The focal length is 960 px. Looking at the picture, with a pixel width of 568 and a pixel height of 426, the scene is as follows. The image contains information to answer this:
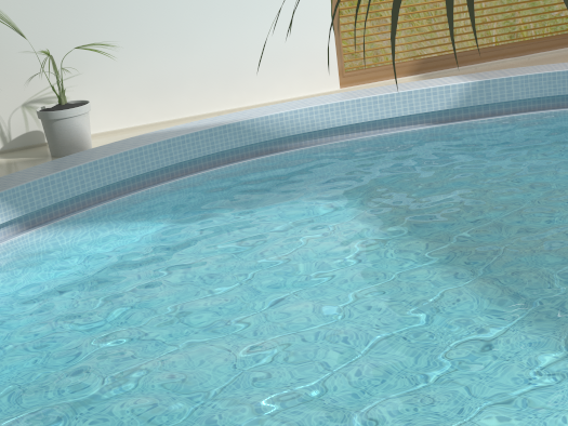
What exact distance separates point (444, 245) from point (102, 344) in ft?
6.27

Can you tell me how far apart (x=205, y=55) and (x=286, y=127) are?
104cm

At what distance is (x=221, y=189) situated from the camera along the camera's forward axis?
270 inches

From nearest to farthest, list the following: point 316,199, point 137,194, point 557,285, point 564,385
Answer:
point 564,385, point 557,285, point 316,199, point 137,194

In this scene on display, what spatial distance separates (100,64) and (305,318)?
407 cm

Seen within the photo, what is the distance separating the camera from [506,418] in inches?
136

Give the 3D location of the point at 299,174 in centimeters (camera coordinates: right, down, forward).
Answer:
(11, -28, 701)

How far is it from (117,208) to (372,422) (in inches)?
142

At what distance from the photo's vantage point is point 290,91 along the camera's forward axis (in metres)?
8.40

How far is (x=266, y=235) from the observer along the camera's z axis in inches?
227

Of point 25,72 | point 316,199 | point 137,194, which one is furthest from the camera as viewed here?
point 25,72

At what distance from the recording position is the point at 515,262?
4871 millimetres

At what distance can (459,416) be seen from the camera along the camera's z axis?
351cm

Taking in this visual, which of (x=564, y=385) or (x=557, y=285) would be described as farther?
(x=557, y=285)

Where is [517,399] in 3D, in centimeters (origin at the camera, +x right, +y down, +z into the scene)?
(87, 69, 357)

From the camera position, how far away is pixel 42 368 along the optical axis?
4.34 meters

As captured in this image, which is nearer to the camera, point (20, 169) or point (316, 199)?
point (316, 199)

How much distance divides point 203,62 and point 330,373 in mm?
4661

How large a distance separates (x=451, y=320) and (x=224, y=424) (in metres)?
1.21

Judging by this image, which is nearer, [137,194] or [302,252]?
[302,252]

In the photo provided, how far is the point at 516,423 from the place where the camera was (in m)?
3.42

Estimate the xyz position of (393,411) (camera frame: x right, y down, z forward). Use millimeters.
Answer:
(407, 740, 3599)

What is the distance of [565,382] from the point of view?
12.0ft
